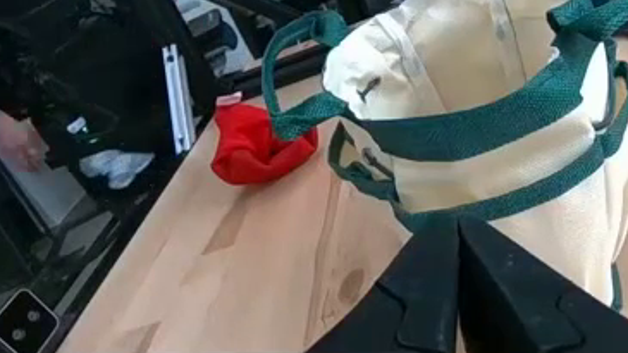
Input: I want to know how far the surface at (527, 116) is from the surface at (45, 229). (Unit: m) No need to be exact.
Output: 3.44 metres
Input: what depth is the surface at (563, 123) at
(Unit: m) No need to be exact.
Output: 0.20 metres
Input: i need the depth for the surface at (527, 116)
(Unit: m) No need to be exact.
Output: 0.20 metres
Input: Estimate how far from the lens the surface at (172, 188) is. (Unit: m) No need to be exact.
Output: 0.66 metres
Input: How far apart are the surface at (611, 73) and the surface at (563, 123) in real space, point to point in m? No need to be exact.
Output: 0.06 metres
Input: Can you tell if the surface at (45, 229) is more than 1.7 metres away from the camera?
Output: yes
